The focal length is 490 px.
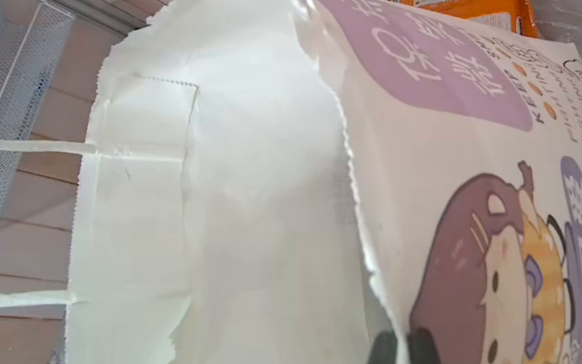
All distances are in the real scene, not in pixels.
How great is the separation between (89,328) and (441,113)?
0.570 feet

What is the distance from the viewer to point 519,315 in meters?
0.125

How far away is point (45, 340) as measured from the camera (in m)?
0.830

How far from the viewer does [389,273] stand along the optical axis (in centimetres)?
9.8

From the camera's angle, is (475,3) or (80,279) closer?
(80,279)

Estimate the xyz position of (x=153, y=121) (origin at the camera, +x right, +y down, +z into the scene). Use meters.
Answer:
(-0.063, -0.030, 0.257)

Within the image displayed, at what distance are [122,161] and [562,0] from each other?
0.338 meters

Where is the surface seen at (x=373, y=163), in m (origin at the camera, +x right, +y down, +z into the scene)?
(0.018, -0.004, 0.106)

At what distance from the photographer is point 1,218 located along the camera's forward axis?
79.7 centimetres

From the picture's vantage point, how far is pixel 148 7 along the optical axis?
0.916 metres

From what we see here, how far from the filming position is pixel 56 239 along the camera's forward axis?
33.30 inches

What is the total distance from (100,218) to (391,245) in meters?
0.183

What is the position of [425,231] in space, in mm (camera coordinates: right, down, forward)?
(30, 10, 109)

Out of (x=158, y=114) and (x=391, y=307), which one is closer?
(x=391, y=307)

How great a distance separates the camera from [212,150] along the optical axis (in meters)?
0.257

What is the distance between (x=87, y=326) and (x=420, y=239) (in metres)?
0.172

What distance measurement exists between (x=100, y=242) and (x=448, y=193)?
0.179 m

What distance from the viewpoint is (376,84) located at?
12.0 cm

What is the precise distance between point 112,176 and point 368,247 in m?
0.185

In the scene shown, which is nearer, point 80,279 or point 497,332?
point 497,332

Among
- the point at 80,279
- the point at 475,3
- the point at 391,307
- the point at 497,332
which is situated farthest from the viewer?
the point at 475,3

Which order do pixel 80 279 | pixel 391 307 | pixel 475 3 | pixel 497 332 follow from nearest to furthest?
pixel 391 307 < pixel 497 332 < pixel 80 279 < pixel 475 3

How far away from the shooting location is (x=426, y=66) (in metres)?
0.139
